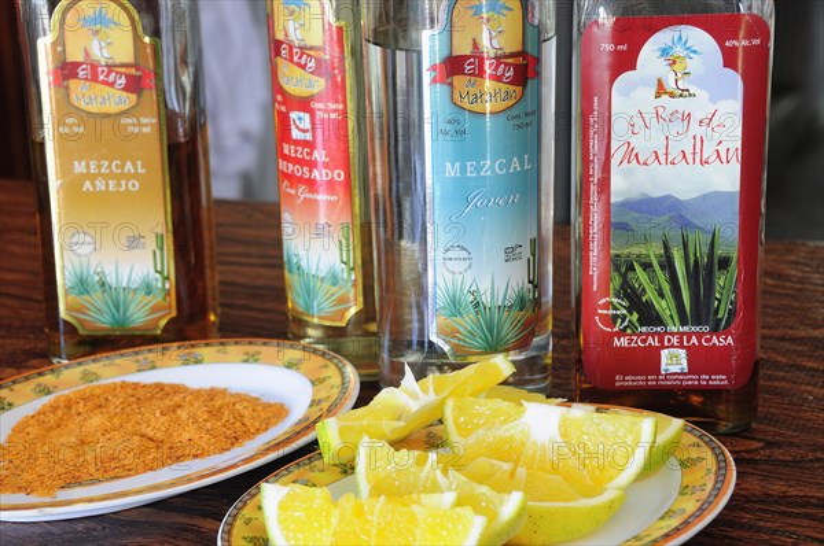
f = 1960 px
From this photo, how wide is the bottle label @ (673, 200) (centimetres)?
6.9
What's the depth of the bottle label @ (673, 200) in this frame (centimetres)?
74.6
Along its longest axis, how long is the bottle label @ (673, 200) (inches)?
5.6
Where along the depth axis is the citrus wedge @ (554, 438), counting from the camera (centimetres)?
69.1
